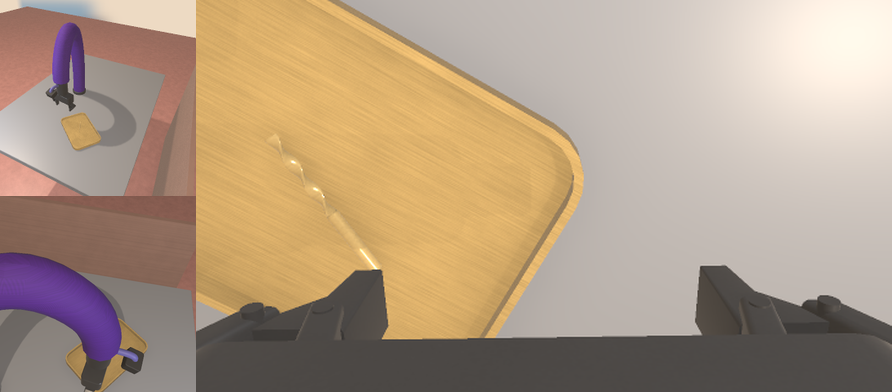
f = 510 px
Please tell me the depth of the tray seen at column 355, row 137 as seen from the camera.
Roughly 22.3 cm
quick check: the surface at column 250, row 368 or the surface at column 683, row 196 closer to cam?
The surface at column 250, row 368
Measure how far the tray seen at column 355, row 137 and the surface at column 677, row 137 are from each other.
Roughly 14.2 cm
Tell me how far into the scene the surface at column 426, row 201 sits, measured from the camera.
Roughly 23.2 cm
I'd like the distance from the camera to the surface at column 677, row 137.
Roughly 22.4 cm
